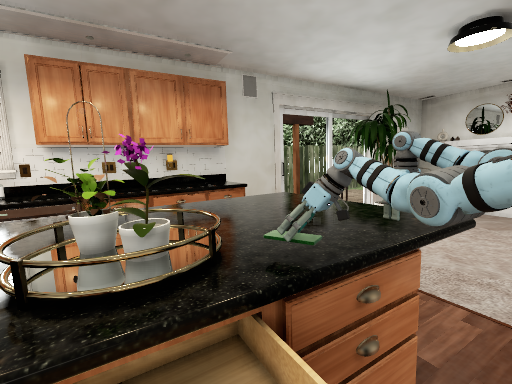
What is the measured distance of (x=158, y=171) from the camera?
3.103m

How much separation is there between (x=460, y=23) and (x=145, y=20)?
116.68 inches

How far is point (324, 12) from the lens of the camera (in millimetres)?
2211

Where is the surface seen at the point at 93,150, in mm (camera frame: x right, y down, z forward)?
(-1748, -446, 2749)

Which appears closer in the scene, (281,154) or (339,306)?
(339,306)

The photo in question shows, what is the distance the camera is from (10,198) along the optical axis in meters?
2.333

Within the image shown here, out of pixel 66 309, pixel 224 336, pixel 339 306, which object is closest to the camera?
pixel 66 309

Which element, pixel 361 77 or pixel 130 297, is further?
pixel 361 77

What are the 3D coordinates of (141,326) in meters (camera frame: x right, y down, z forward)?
(-0.187, 0.219, 0.417)

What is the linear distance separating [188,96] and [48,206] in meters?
1.722

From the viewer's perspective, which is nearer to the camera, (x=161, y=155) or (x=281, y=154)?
(x=161, y=155)

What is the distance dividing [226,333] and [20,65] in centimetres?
317.9

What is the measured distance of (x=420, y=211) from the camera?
1.298 feet

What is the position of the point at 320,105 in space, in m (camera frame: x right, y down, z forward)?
(1.088, -1.459, 4.310)

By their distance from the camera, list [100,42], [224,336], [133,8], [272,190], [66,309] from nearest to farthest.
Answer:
[66,309]
[224,336]
[133,8]
[100,42]
[272,190]

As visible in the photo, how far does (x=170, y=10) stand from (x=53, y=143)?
157.5cm

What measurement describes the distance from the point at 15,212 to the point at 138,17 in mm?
1882

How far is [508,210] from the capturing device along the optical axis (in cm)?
459.4

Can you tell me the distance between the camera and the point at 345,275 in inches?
25.64

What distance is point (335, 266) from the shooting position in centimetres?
62.9

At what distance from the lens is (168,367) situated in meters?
0.555

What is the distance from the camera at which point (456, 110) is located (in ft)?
17.554

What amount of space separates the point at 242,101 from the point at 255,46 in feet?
2.838
